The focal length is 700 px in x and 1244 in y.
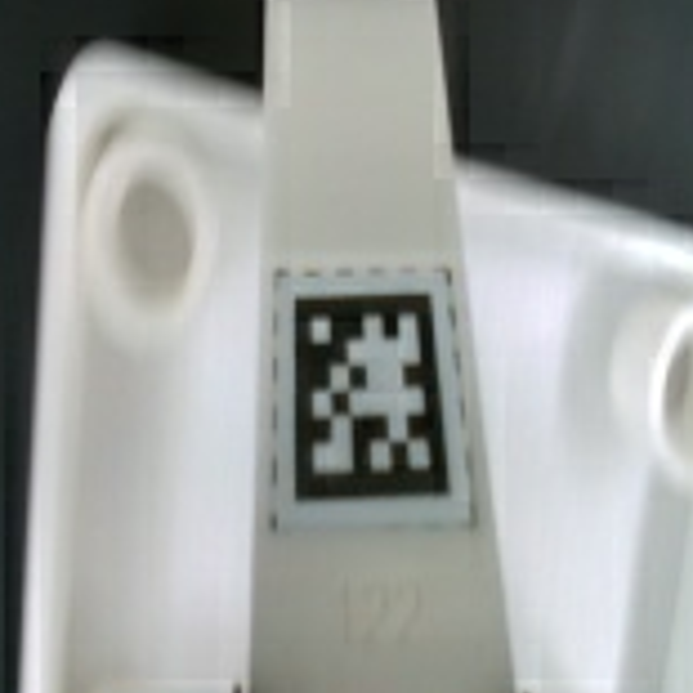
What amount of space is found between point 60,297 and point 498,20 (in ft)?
0.465

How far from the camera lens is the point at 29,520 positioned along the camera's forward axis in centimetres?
21.4

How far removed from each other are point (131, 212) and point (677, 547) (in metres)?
0.190

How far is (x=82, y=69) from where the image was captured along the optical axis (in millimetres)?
206

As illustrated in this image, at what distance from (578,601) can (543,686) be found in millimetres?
20

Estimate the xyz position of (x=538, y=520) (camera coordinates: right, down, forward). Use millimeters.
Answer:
(64, 33, 237)

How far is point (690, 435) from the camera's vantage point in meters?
0.229

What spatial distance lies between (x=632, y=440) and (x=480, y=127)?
0.255 ft

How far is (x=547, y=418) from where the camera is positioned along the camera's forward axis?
23.4 cm

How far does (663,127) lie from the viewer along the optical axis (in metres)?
0.233

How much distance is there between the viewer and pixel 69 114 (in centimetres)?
20.6

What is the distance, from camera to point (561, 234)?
0.753ft

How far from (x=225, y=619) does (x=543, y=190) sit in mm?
128

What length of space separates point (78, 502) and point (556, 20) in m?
0.171

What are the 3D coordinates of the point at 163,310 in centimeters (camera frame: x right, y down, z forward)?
(-5.6, -0.6, 21.4)

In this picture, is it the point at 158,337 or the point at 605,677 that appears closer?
the point at 158,337

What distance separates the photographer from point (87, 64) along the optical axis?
20.6 centimetres

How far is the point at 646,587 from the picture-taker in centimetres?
24.3

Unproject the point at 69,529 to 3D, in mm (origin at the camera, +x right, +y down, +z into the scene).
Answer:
(-85, 32, 214)

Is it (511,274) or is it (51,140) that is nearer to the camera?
(51,140)
